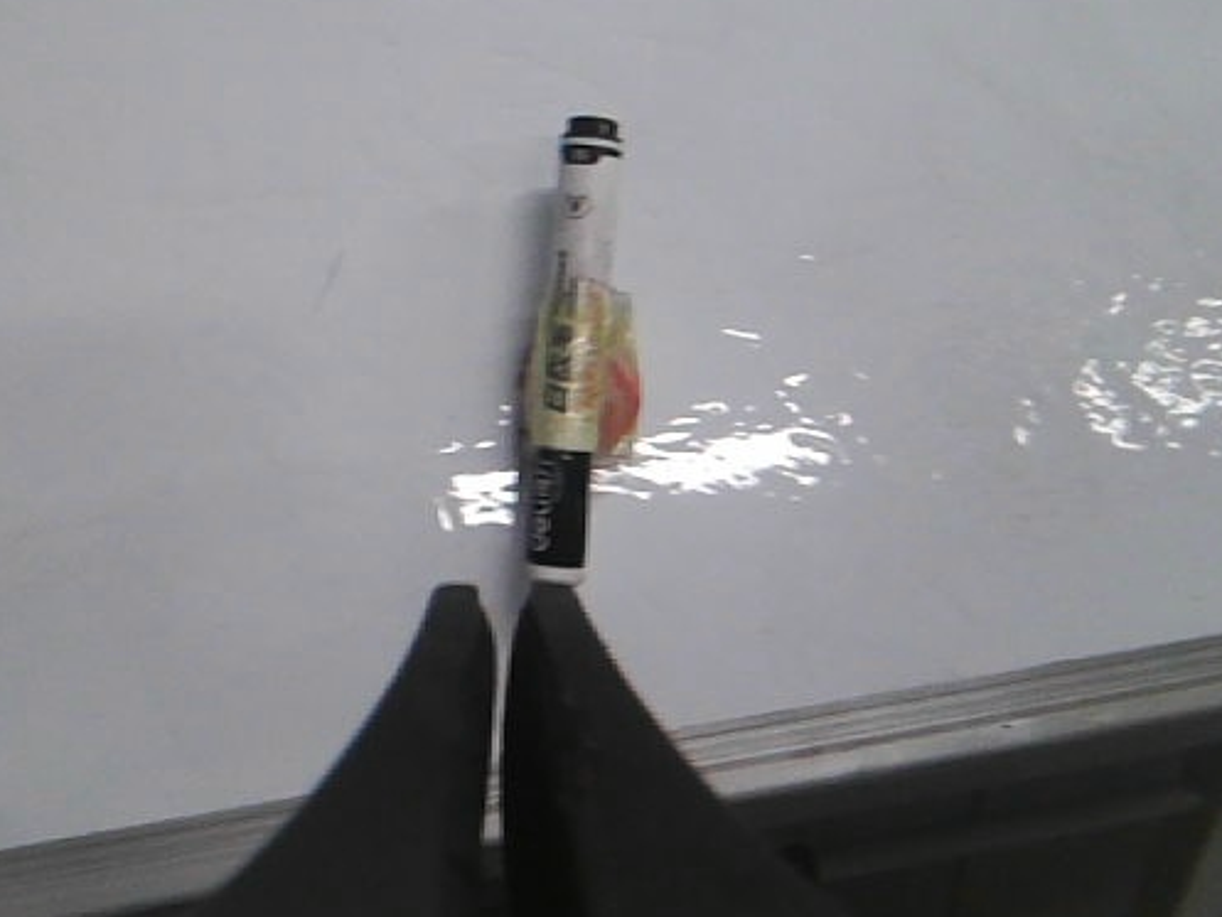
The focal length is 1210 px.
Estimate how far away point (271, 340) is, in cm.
30.1
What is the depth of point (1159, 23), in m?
0.334
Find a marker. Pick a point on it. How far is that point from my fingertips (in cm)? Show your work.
Where the fingertips would meet: at (496, 671), depth ≈ 11.6 cm
Marker: at (566, 382), depth ≈ 28.3 cm
Ahead = object depth − fingertip depth = 28.3 − 11.6 = 16.7 cm
Right of the fingertips ≈ 1.6 cm
Down from the fingertips ≈ -2.0 cm
Total distance = √(ahead² + right² + down²) = √(16.7² + 1.6² + (-2.0)²) = 16.9 cm
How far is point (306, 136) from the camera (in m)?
0.306
